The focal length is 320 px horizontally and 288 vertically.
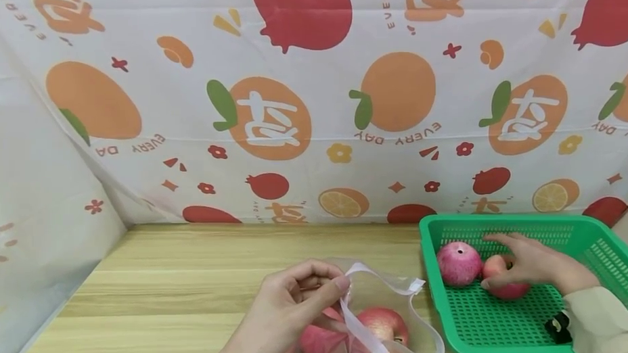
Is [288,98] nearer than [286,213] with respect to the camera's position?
Yes

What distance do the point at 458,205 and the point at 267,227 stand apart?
400mm

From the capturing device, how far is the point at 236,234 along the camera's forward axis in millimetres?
674

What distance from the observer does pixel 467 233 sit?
1.764 ft

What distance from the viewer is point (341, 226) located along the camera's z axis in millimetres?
691

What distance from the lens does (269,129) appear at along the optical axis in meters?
0.520

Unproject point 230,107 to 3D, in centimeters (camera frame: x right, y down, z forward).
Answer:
(-11.7, -11.0, 49.8)

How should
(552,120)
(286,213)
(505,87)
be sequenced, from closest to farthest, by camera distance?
(505,87)
(552,120)
(286,213)

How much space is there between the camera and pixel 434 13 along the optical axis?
1.226 feet

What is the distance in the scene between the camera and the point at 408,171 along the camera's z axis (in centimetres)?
55.5

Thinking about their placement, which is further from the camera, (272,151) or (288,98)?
(272,151)

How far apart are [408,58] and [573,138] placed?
0.358 meters

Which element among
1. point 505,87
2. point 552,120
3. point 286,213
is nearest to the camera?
point 505,87

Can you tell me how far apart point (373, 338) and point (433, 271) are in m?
0.182

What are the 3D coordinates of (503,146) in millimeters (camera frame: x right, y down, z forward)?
(328, -60, 510)

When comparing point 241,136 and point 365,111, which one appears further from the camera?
point 241,136

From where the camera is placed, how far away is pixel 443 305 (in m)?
0.394

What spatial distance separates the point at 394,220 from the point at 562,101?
39.1 centimetres

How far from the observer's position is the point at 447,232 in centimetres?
54.9

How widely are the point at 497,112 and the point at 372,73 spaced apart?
214mm

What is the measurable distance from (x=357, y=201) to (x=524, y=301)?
356mm

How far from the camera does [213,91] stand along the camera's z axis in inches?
19.07

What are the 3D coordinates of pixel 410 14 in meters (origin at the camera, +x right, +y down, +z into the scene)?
(0.116, -0.218, 0.379)
